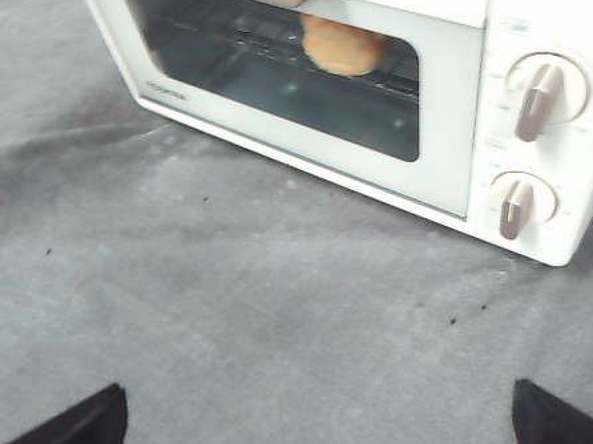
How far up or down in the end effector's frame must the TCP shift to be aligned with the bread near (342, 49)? The gripper should go 5.8 centimeters up.
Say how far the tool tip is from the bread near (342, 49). Close to 27.8 centimeters.
